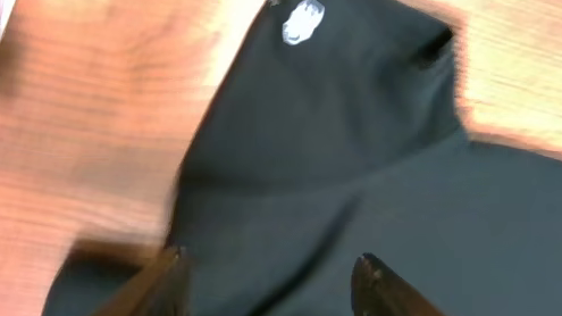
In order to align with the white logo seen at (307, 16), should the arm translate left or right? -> right
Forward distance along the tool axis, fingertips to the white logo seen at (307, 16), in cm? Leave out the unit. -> 17.8
